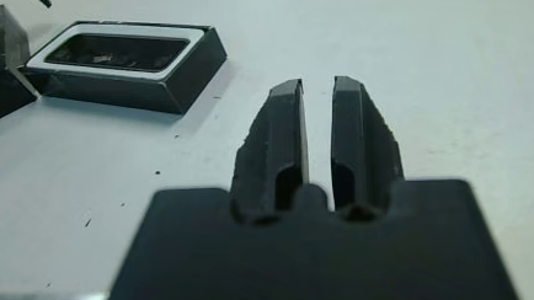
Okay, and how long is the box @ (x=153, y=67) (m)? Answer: Approximately 0.108 m.
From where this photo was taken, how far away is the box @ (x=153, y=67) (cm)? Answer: Approximately 18.3 cm.
